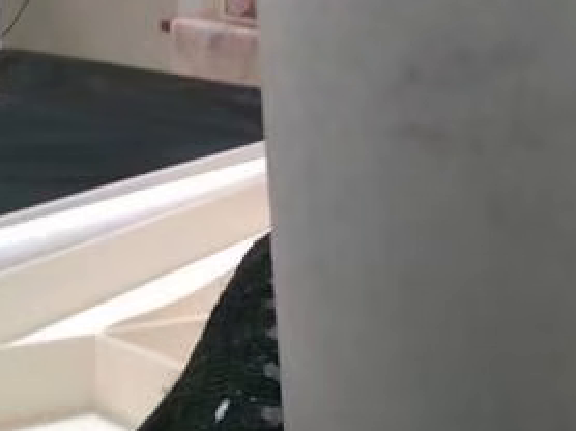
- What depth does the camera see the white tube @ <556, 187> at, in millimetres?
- about 52 millimeters
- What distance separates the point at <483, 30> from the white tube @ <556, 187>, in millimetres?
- about 11 millimeters
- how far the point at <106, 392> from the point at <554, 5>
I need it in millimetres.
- about 329 millimeters
